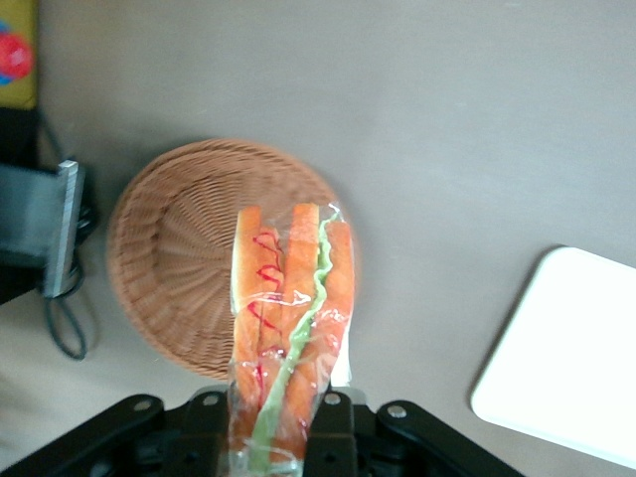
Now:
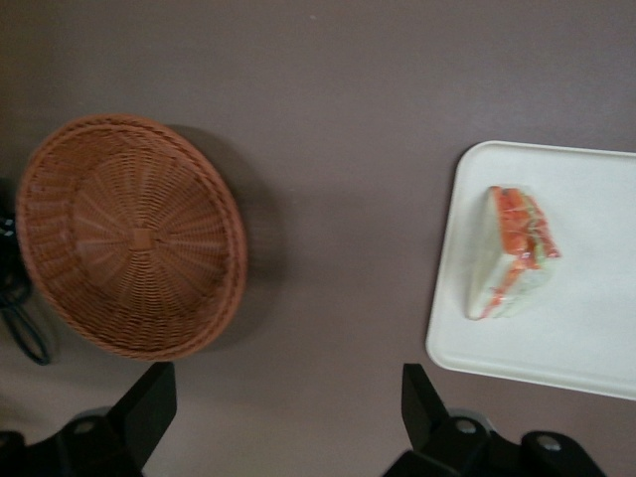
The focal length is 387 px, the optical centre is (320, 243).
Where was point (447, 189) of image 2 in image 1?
[526, 275]
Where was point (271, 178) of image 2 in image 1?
[379, 232]
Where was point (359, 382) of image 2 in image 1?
hidden
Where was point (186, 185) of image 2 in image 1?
hidden
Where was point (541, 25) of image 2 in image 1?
out of view
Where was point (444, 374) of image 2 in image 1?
[476, 422]
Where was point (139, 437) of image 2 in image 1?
on the gripper
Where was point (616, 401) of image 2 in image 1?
[601, 461]
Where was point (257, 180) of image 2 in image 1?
[366, 231]
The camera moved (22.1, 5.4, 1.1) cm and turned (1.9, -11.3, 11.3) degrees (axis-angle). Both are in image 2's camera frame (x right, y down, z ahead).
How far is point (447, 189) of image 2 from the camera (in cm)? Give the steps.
Match in image 1: (526, 275)
Lens distortion: small
With the camera's turn undone = (526, 275) rotated by (-1.9, 11.3, -11.3) degrees = (641, 238)
Shift in x = 641 - 447 = 194 px
Pixels from centre = 641 - 320 = 321 px
Depth = (focal length * move right - pixels from centre * move ahead) / shift = (387 * 22.1 - 321 * 1.1) / 194 = (8552.7 - 353.1) / 194 = 8199.6 / 194 = 42.3 cm
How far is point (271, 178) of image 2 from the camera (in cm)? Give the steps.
Match in image 1: (379, 232)
Lens distortion: small
With the camera's turn undone = (379, 232) rotated by (-1.9, 11.3, -11.3) degrees = (458, 225)
Shift in x = 458 - 271 = 187 px
Pixels from centre = 458 - 320 = 138 px
Depth = (focal length * move right - pixels from centre * move ahead) / shift = (387 * 22.1 - 138 * 1.1) / 187 = (8552.7 - 151.8) / 187 = 8400.9 / 187 = 44.9 cm
